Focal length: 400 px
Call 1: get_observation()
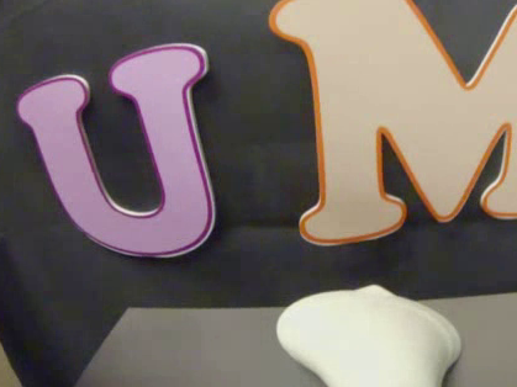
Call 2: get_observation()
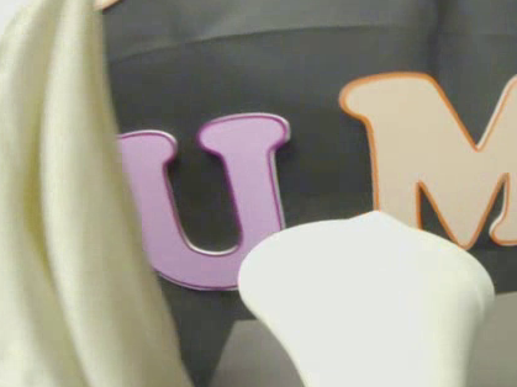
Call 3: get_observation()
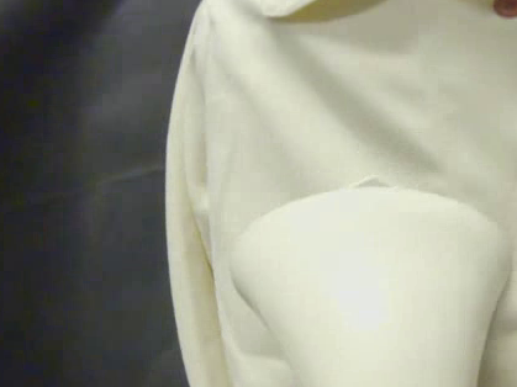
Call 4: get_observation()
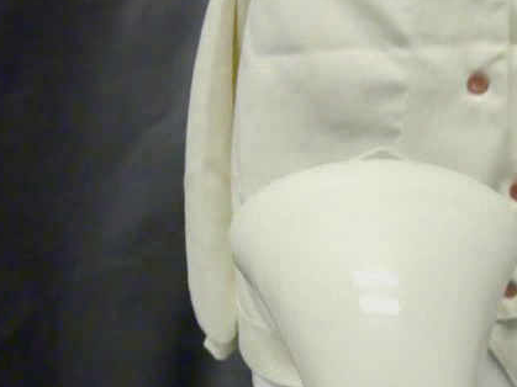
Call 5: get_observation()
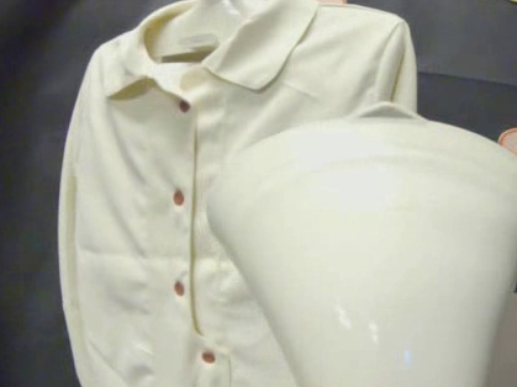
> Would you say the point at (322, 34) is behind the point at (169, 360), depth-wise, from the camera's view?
nope
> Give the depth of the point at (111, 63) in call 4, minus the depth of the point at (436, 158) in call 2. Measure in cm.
-7.3
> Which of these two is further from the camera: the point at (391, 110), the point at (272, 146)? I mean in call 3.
point at (272, 146)
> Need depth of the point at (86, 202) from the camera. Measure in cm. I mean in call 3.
45.1
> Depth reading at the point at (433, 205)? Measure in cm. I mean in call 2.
55.0
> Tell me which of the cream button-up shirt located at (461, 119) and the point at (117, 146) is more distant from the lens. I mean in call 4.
point at (117, 146)
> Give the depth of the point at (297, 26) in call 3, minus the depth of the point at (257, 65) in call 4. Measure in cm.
-7.0
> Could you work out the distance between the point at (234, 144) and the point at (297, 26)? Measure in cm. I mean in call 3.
8.0
